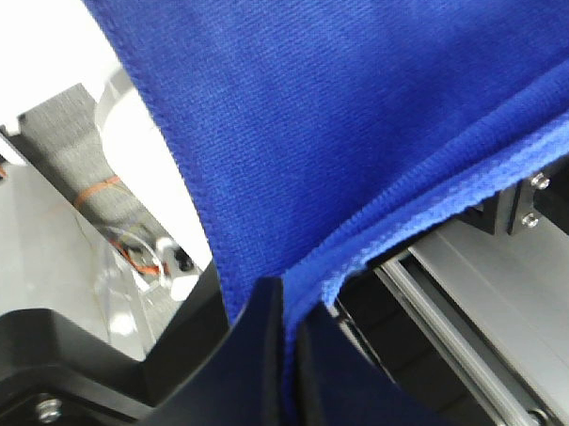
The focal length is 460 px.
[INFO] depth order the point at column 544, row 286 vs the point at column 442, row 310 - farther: the point at column 442, row 310
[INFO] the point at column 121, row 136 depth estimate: 14.0 inches
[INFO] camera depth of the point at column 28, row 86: 5.4 inches
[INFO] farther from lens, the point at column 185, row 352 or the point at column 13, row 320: the point at column 185, row 352
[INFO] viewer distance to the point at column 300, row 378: 3.1 inches
